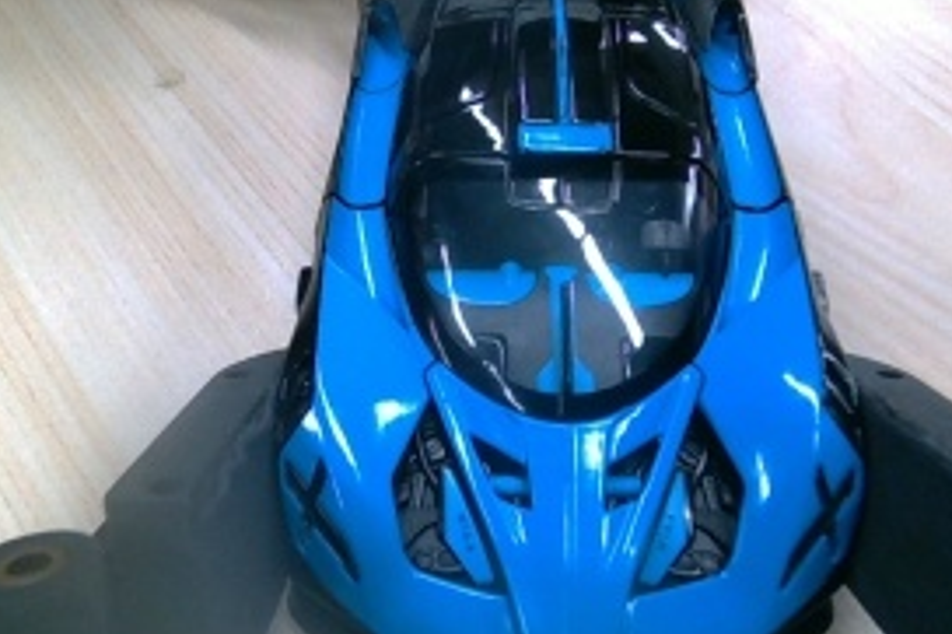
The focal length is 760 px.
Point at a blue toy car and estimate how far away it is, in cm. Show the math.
Pixel: (572, 467)
Edge pixels: (295, 339), (834, 339)
Span in the image = 834 - 295 = 539 px
Actual span ~ 5.7 cm
Depth = focal length * actual span / span in the image = 760 * 5.7 / 539 = 8.0 cm
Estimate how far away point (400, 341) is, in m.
0.08
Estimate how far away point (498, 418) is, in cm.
7.5
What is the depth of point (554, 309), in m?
0.08
